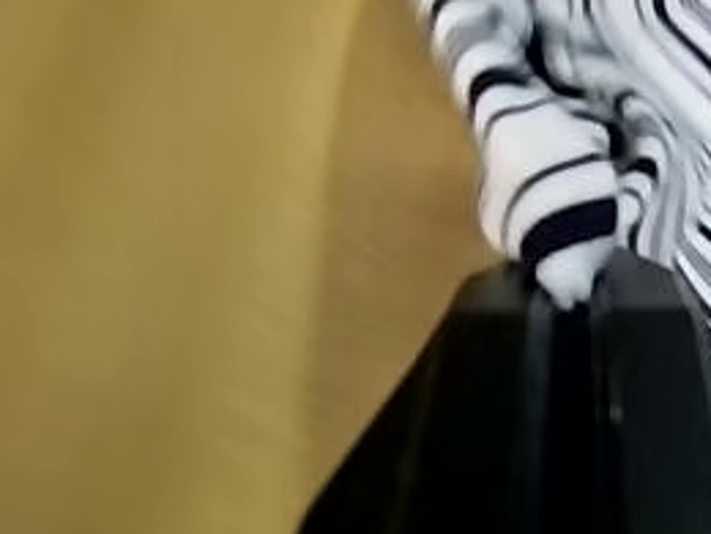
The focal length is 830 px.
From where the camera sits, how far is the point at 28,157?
134mm

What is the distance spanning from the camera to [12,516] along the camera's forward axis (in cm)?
11.5

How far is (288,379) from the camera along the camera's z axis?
0.143 meters

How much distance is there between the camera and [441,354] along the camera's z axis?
7.4 centimetres

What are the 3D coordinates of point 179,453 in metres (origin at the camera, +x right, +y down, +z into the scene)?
(-0.025, 0.027, 0.132)

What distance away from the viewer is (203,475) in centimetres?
13.3

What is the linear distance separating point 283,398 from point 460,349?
0.073m

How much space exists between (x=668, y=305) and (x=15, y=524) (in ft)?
0.283

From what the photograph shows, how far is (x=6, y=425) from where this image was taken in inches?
4.72

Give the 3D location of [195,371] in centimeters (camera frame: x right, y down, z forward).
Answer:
(-2.4, 1.6, 13.7)

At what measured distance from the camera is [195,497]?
13.1 centimetres

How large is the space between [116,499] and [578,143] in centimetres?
8.0

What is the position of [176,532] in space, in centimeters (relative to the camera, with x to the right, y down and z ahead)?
(-2.5, 3.8, 12.8)

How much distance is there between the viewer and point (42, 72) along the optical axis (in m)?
0.138

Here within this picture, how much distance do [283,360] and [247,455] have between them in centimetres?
1.6

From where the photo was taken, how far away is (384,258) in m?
0.155
